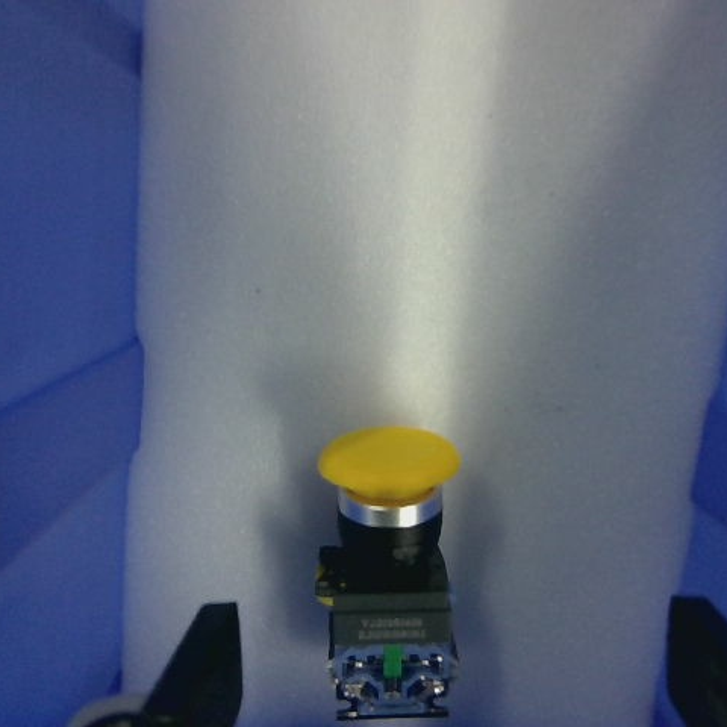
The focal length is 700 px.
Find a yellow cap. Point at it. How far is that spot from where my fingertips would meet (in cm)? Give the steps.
Where the fingertips would meet: pixel (451, 622), depth ≈ 16.0 cm
Yellow cap: pixel (390, 465), depth ≈ 18.8 cm
Forward = object depth − fingertip depth = 18.8 − 16.0 = 2.8 cm
Right of the fingertips ≈ -1.5 cm
Down from the fingertips ≈ -3.1 cm
Total distance = √(forward² + right² + down²) = √(2.8² + (-1.5)² + (-3.1)²) = 4.4 cm
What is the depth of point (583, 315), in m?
0.207
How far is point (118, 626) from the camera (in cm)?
21.4
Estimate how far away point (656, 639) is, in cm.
22.9
